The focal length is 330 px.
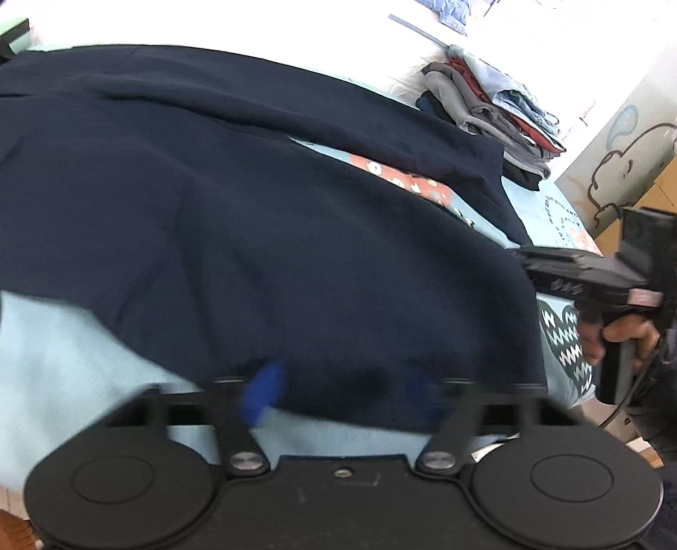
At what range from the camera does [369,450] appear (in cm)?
14.2

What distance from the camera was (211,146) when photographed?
228mm

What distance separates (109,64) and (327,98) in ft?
0.95

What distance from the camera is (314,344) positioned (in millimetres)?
152

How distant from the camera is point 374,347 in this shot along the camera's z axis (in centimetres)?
16.0

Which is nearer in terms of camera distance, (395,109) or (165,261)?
(165,261)

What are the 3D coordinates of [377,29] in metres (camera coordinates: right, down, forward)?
(0.073, -0.469, 0.485)

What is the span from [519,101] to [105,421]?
62.9 cm

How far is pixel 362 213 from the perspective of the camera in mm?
218

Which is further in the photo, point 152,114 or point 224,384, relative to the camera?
point 152,114

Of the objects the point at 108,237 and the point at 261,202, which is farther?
the point at 261,202

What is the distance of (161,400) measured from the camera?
8.1 centimetres

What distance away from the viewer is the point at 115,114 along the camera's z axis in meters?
0.21

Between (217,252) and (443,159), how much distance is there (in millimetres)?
309

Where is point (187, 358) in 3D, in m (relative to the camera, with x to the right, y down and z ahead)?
(-0.069, 0.037, 0.133)

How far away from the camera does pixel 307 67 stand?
1.730 ft

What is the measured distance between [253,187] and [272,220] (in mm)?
37

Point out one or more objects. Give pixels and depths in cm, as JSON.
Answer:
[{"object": "navy pants", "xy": [256, 233], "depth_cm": 17.3}]
